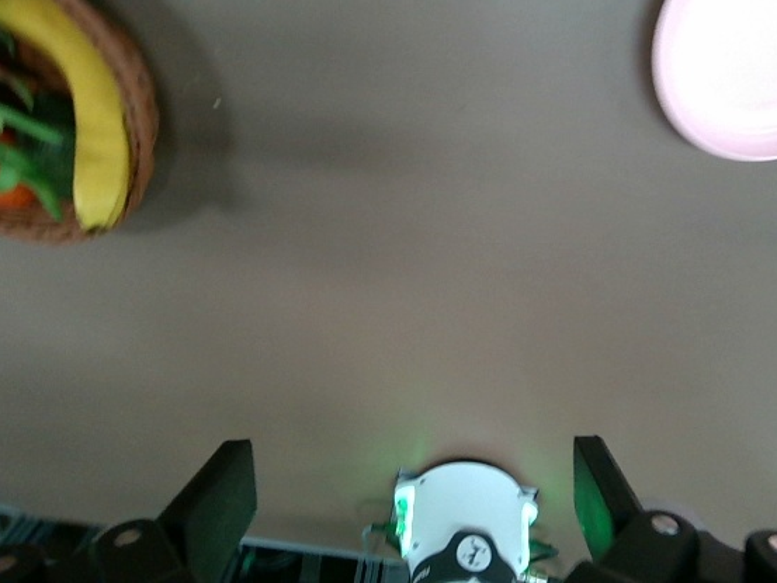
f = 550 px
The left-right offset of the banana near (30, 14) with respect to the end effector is 28.1cm left.
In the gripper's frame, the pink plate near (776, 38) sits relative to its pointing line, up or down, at 19.3cm up.
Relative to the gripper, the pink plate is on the right.
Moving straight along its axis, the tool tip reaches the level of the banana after 24.0cm.
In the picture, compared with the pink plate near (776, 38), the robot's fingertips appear lower.
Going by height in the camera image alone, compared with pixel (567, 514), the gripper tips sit higher.
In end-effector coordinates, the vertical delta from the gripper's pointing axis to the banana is 19.7cm up.
